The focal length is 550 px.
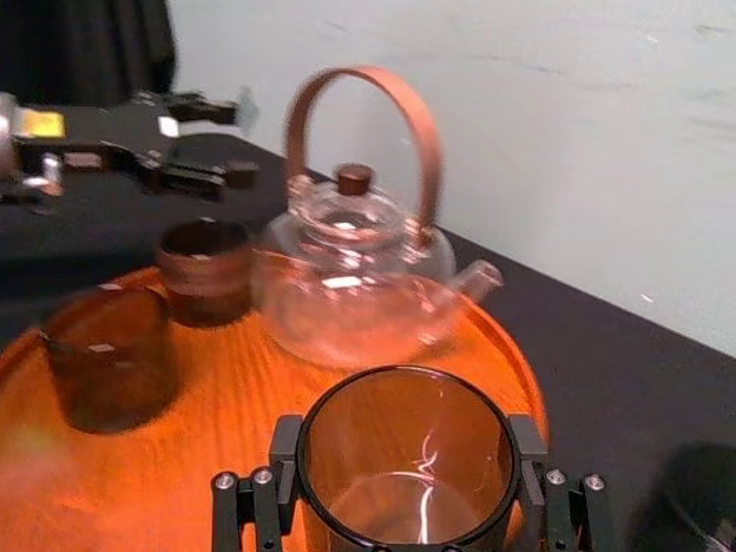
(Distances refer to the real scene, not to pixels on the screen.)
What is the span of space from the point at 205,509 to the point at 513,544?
0.486ft

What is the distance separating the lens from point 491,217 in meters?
0.552

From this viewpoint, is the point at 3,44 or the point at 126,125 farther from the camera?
the point at 3,44

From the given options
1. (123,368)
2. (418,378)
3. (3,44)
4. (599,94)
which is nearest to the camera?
(418,378)

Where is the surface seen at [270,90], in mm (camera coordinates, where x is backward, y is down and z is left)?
(-789, -269, 141)

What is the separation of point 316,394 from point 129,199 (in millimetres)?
403

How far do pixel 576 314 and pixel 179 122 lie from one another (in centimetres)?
35.9

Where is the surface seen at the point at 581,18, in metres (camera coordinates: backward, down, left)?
(-0.424, -0.206, -0.171)

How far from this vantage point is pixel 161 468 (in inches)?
11.46

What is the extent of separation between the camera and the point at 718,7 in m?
0.354

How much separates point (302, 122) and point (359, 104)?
0.964 feet

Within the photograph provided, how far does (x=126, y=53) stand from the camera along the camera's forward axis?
95.6 centimetres

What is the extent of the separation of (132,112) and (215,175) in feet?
0.277

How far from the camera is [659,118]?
0.404 meters

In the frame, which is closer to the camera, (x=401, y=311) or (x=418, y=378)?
(x=418, y=378)

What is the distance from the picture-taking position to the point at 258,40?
2.530 ft

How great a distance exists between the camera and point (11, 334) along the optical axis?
0.394 meters

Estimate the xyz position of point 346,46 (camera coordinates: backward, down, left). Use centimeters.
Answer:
(-63.8, -27.1, 2.5)

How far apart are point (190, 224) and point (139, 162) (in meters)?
0.070

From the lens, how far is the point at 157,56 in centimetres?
96.9

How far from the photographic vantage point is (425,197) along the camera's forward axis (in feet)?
1.050

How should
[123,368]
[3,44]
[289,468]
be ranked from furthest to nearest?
[3,44]
[123,368]
[289,468]

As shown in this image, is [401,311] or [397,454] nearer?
[397,454]
